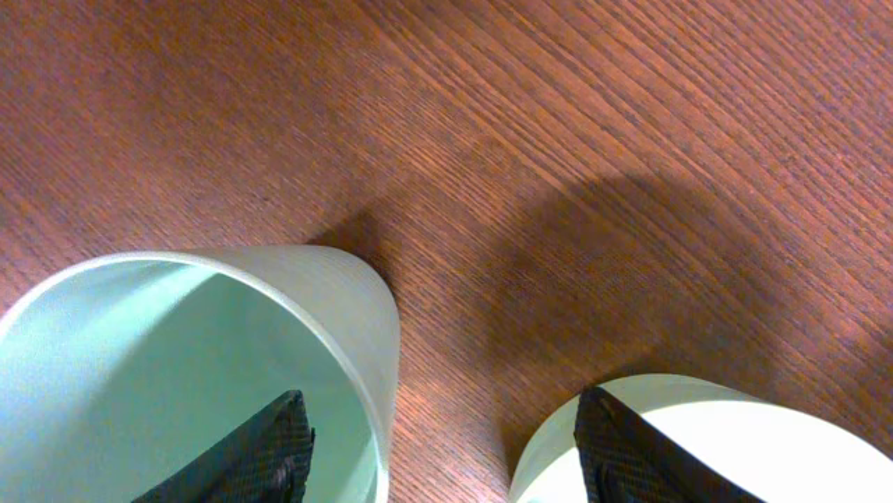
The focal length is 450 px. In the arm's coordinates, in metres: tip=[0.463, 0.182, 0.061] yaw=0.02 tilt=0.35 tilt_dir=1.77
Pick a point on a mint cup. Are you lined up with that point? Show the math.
Mint cup: at (159, 340)
Going straight down, the gripper lands at: (458, 323)
Gap right in the picture ≈ -0.081 m
Gap up in the picture ≈ 0.006 m (measured in the arm's xy plane; from this camera angle, the point appears below the landing spot)
Picture right, in the arm's axes = (cos(yaw), sin(yaw)) = (cos(0.02), sin(0.02)) = (1.000, 0.020)
Picture up, in the arm's axes = (-sin(yaw), cos(yaw)) = (-0.020, 1.000)
Move = gap right * picture right + gap up * picture up = -0.081 * (1.000, 0.020) + 0.006 * (-0.020, 1.000) = (-0.081, 0.004) m
New position = tip + move = (0.463, 0.182) + (-0.081, 0.004) = (0.382, 0.186) m
Distance to move = sqrt((-0.081)^2 + 0.004^2) = 0.081 m
Lined up (within 0.02 m)? 0.081 >= 0.02, so no
